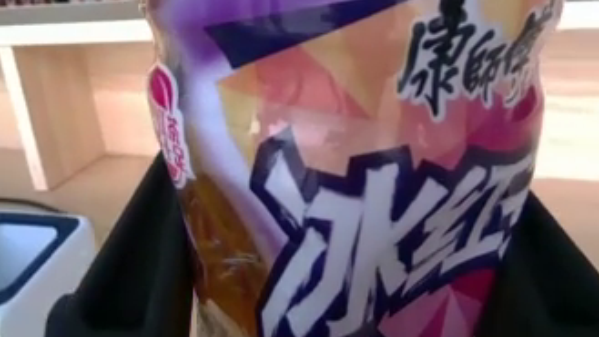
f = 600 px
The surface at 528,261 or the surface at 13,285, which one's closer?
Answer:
I'd say the surface at 528,261.
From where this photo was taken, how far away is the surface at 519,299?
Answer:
The depth is 8.4 centimeters.
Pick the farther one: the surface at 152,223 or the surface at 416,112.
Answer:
I'd go with the surface at 152,223.
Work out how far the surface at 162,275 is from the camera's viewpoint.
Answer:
Roughly 8.6 centimeters.
